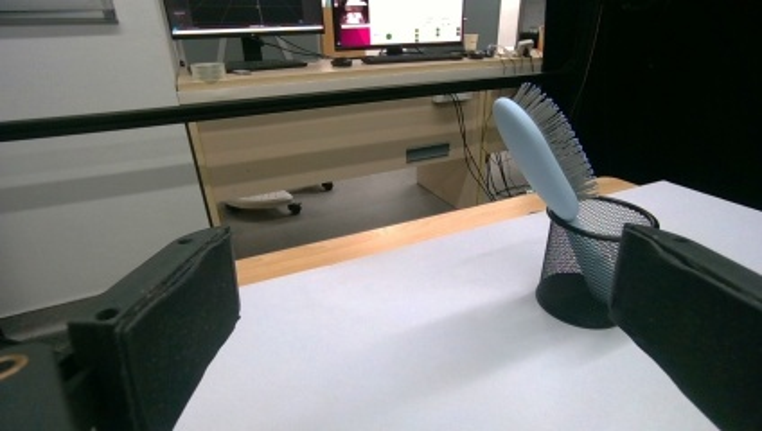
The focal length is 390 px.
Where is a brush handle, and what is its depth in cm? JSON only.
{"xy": [525, 140], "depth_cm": 28.6}
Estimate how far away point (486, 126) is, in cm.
173.5
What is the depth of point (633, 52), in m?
1.408
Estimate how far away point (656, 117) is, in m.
1.408
